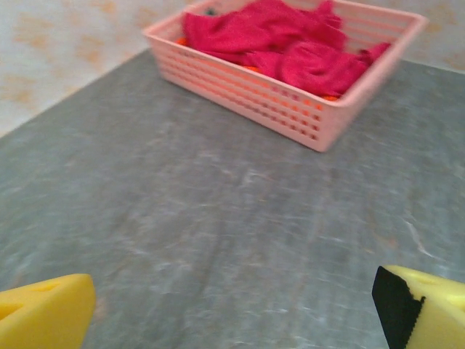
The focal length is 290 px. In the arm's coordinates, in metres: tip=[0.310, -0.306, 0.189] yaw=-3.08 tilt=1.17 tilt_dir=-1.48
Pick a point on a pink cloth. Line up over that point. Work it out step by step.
Pink cloth: at (294, 45)
Going straight down, the gripper lands: below the image
Error right in the image ≈ 0.082 m
Error up in the image ≈ 0.367 m
Image right, in the arm's axes = (cos(yaw), sin(yaw)) = (cos(-3.08), sin(-3.08)) = (-0.998, -0.062)
Image up, in the arm's axes = (-sin(yaw), cos(yaw)) = (0.062, -0.998)
Move = error right × image right + error up × image up = 0.082 × (-0.998, -0.062) + 0.367 × (0.062, -0.998) = (-0.059, -0.371) m
New position = tip + move = (0.310, -0.306) + (-0.059, -0.371) = (0.251, -0.677) m
Distance to move = √((-0.059)² + (-0.371)²) = 0.376 m
Lined up before the move (within 0.02 m)? 0.376 ≥ 0.02, so no
